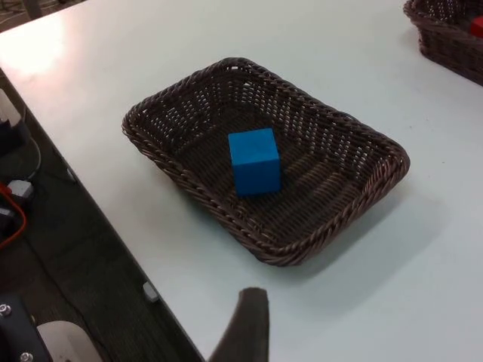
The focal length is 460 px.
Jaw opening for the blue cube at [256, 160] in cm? 5.1 cm
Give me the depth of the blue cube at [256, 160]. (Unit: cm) 47.4 cm
